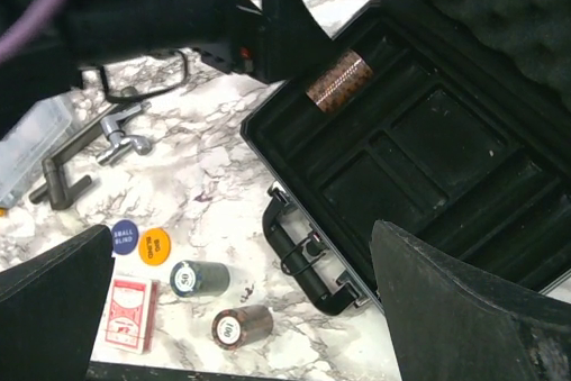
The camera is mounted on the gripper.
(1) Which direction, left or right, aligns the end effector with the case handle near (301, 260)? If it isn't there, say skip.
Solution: right
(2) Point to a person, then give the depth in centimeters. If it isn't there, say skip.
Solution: skip
